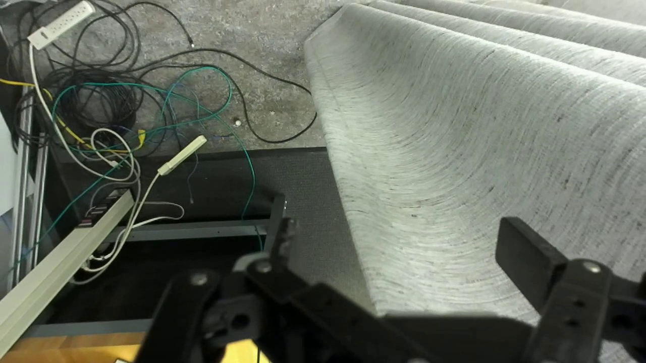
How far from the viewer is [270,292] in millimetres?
103

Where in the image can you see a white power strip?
(63, 24)

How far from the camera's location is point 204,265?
1.45 metres

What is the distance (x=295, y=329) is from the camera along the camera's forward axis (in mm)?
94

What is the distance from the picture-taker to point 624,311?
0.364 ft

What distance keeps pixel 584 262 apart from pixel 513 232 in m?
0.03

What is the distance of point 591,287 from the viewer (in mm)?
102

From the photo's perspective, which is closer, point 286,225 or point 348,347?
point 348,347

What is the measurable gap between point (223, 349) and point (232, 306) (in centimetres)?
1.5

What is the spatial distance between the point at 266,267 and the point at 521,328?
71 mm

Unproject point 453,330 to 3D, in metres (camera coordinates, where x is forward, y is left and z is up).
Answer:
(0.090, -0.032, -0.036)

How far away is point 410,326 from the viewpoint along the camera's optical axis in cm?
9.3

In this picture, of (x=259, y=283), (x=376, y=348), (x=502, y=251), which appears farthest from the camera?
(x=502, y=251)

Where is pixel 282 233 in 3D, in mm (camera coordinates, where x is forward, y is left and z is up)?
(138, 15, -19)

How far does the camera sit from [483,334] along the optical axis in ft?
0.29

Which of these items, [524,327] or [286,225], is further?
[286,225]

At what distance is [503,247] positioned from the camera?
0.15 m

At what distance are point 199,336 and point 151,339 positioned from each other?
1.1 cm
